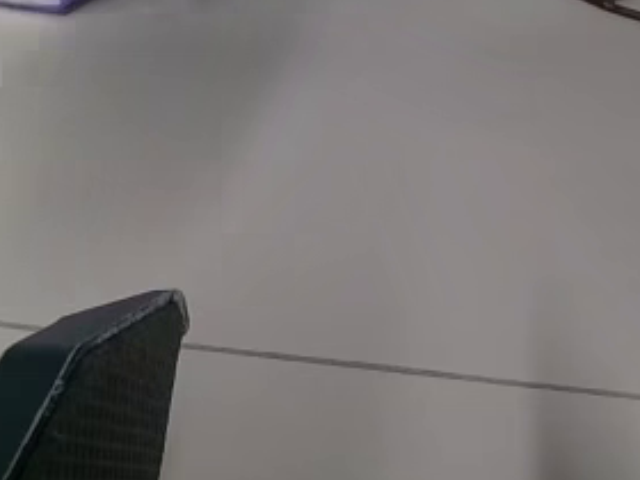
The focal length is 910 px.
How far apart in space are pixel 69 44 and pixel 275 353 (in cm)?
21.9

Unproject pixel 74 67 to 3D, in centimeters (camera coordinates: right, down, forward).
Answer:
(-9.7, -6.8, 36.4)

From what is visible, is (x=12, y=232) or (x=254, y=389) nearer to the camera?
(x=254, y=389)

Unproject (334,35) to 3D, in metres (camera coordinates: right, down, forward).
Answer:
(0.007, -0.090, 0.401)

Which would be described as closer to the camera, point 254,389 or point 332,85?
point 254,389

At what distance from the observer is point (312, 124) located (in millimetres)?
325

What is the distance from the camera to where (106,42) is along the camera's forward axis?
38.5 cm

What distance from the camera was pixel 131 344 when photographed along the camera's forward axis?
0.086m

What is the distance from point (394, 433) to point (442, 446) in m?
0.011

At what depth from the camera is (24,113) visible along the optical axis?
1.080ft

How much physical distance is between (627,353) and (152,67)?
22.6 cm

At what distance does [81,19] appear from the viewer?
15.96 inches

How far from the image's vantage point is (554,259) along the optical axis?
0.836 ft

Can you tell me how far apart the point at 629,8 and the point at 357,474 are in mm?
325

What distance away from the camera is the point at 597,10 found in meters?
0.437

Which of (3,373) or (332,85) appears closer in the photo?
(3,373)

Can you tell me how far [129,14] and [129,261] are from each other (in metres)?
0.198

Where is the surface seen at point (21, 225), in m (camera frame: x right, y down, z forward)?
(-0.086, -0.004, 0.266)

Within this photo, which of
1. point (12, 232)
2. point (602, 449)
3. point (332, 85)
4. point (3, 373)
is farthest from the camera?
point (332, 85)

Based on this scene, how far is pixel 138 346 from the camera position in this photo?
87 millimetres

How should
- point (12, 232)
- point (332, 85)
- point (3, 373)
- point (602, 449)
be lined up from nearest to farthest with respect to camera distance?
point (3, 373) → point (602, 449) → point (12, 232) → point (332, 85)

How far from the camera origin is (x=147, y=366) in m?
0.090

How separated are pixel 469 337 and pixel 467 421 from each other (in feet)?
0.096
